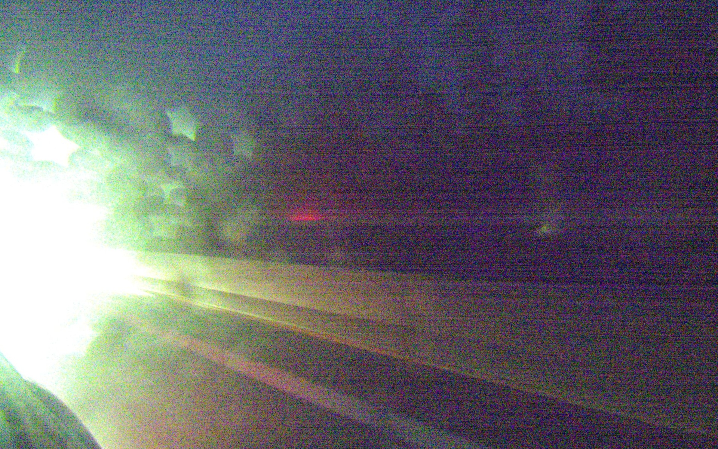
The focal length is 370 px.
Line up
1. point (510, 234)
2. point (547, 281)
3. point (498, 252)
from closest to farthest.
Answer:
point (547, 281), point (498, 252), point (510, 234)

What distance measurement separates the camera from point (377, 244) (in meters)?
6.12

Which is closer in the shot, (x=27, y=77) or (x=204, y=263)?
(x=27, y=77)

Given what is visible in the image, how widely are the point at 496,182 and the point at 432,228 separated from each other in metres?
30.5

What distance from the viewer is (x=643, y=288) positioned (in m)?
3.01

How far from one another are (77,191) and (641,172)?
37581 millimetres

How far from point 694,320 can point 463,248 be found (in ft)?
8.25

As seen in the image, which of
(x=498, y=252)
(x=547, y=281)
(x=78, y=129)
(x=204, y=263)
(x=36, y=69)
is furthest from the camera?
(x=204, y=263)

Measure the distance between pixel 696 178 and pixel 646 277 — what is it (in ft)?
94.5

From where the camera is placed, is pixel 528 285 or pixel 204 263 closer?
pixel 528 285

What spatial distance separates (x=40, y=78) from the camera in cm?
109

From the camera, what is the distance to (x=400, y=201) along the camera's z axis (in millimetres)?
38007

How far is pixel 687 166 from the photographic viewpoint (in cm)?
2441

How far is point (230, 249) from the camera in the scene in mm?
8202

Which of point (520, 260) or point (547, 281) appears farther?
point (520, 260)

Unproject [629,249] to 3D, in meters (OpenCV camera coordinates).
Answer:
(2.93, 0.27, 3.95)

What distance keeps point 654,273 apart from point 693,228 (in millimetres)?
1218

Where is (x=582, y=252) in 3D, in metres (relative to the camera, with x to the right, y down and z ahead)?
(2.54, 0.31, 4.15)

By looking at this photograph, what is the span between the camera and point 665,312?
290 cm

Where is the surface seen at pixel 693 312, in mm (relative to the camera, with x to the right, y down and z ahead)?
(2547, 650, 2791)

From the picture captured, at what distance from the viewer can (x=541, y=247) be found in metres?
4.45

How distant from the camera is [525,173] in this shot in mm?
34399

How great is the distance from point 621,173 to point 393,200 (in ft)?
62.6
